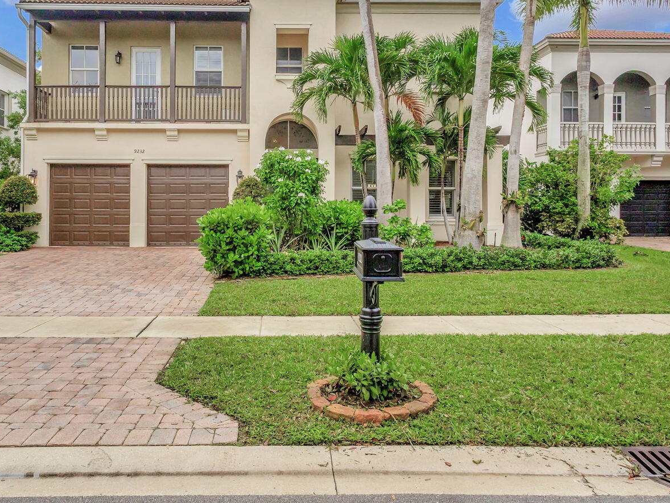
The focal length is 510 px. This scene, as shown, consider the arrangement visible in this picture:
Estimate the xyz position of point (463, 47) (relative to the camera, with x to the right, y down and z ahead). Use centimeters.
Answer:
(295, -476, 1190)

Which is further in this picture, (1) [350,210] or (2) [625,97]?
(2) [625,97]

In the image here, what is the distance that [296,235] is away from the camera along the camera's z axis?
11.5 meters

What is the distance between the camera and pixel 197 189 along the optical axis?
14.9 metres

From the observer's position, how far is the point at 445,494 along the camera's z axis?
10.4 ft

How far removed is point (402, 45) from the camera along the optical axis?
41.1ft

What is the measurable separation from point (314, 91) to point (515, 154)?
17.0 feet

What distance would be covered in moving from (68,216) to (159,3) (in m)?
6.88

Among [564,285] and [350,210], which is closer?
[564,285]

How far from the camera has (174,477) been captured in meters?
3.19

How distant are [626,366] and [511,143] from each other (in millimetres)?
7976

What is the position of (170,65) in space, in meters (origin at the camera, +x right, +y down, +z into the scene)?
(-4.93, -5.55, 14.39)

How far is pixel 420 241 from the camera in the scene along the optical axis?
1186cm

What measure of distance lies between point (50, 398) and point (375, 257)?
116 inches

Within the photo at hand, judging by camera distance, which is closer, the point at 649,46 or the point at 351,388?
the point at 351,388

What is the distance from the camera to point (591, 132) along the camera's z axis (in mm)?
20043

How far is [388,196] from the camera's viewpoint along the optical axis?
1191cm

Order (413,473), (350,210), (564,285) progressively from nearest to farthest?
(413,473)
(564,285)
(350,210)

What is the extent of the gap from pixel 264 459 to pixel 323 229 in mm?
8491

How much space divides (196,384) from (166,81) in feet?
44.5

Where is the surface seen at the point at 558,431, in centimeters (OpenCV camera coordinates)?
(155, 126, 389)

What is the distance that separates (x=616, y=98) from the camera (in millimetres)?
20833

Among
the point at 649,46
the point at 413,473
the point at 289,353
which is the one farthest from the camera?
the point at 649,46
